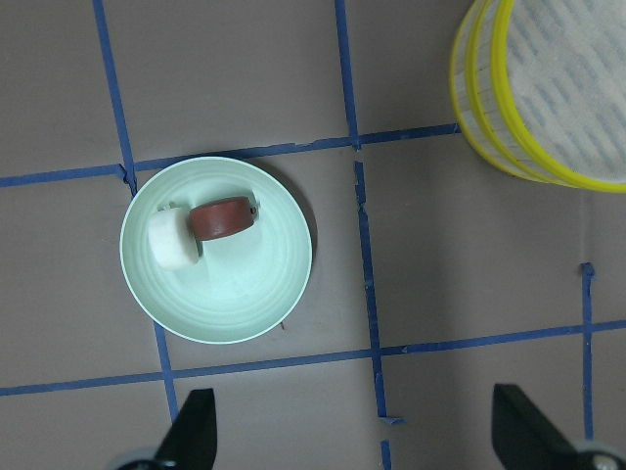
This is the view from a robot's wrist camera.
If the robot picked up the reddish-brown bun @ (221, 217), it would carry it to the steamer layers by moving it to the right in the frame.
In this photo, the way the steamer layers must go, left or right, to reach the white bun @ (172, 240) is left.
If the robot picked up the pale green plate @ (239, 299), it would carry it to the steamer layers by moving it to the right in the frame.
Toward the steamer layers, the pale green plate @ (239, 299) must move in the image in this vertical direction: up.
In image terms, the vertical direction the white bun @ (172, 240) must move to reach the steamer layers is up.
